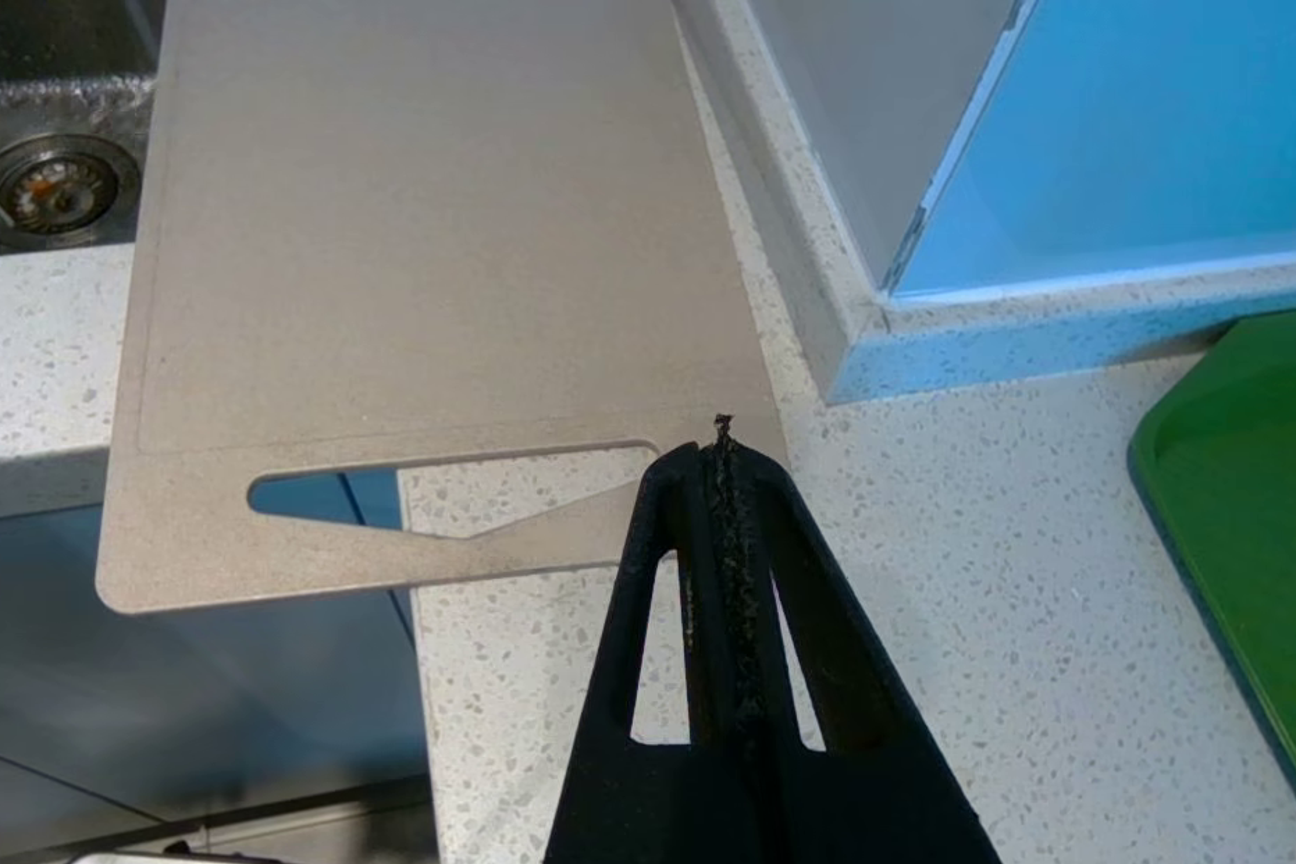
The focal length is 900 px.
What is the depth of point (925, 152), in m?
0.258
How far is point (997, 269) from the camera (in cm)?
30.6
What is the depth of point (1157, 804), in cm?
27.3
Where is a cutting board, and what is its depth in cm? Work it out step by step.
Location: (435, 280)
Endpoints: (130, 306), (747, 306)
Size in the image = 747 - 130 = 617 px
Actual size: about 23.4 cm
Distance from the camera = focal length * actual size / size in the image = 900 * 23.4 / 617 = 34.1 cm
